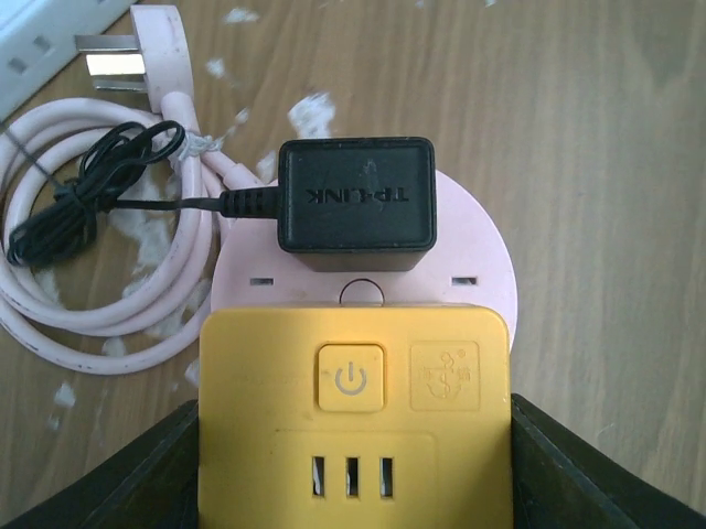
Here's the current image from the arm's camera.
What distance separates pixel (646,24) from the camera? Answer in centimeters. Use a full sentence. From the lens, pixel (646,24) is about 17.3 cm away.
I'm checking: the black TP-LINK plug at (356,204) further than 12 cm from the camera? No.
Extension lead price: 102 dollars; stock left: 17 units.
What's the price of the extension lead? 102 dollars
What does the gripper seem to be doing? Grasping
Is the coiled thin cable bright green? No, it's black.
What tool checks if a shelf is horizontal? A spirit level
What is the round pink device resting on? Table
